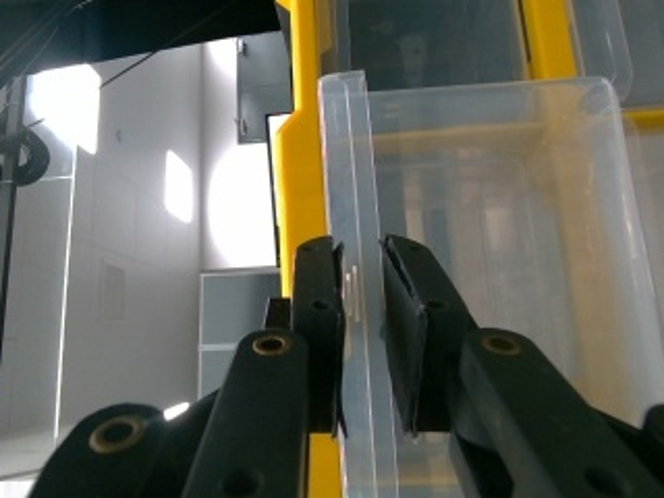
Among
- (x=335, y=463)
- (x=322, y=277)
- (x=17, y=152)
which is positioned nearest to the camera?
(x=322, y=277)

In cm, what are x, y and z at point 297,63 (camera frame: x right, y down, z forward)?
(-1.3, -7.1, 17.0)

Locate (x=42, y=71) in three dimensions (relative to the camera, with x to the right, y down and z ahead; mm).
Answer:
(-868, -531, 1293)

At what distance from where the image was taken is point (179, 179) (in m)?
3.63

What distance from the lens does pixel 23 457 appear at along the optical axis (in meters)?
1.59

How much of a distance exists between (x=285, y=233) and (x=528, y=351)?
103mm

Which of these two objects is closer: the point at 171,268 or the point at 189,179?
the point at 171,268

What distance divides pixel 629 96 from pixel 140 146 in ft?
11.04

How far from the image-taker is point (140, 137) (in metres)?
3.12

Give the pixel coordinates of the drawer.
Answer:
[494,208]

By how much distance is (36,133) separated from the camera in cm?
149.9

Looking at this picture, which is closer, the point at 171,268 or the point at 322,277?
the point at 322,277

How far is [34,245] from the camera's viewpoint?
194.3 centimetres

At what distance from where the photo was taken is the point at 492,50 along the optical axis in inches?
7.01

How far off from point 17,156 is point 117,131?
1.56 meters

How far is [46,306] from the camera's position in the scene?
1987 mm

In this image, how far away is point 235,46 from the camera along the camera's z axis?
3.97 m

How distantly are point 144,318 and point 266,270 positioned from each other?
1.41m
